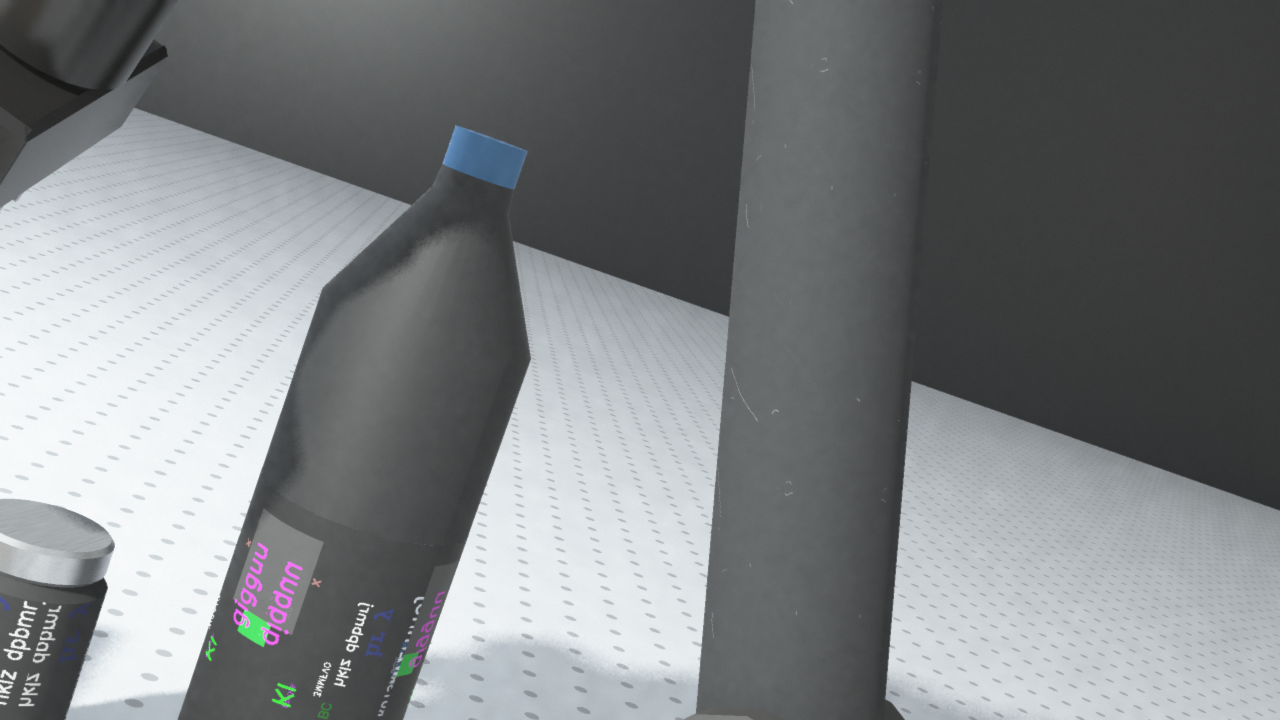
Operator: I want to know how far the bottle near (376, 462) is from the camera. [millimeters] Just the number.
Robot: 590
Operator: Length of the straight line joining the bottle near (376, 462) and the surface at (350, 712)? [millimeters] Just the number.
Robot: 102
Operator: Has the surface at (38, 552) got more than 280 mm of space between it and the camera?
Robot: Yes
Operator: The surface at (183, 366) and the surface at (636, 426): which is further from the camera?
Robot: surface at (636, 426)
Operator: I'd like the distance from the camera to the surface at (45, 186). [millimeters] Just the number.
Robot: 2154
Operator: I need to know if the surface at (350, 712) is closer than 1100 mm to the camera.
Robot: Yes
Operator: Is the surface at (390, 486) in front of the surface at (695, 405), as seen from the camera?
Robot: Yes
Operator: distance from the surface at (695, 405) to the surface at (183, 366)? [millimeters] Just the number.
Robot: 1029
